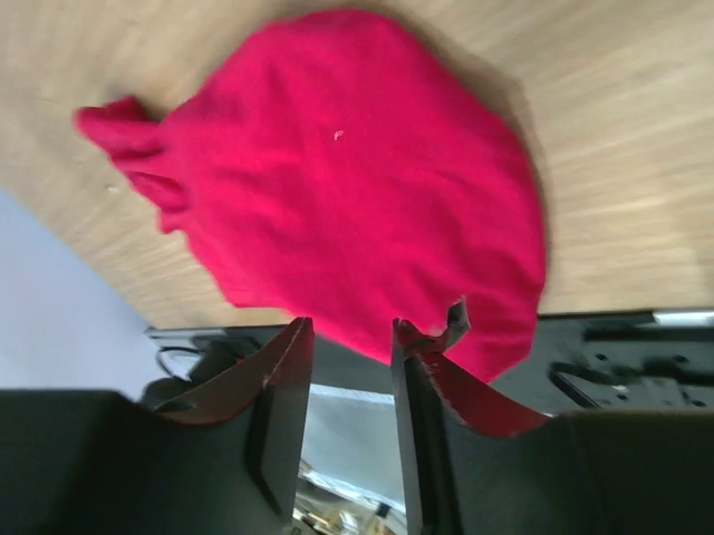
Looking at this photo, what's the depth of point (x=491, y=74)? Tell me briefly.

It's 19.2cm away.

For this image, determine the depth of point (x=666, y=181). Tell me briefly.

Looks like 18.6cm.

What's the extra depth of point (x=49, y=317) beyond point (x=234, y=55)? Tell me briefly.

That's about 53.7cm.

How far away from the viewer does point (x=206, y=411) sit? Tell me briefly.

It's roughly 6.1cm from the lens.

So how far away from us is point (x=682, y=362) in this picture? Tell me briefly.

It's roughly 24.6cm from the lens.

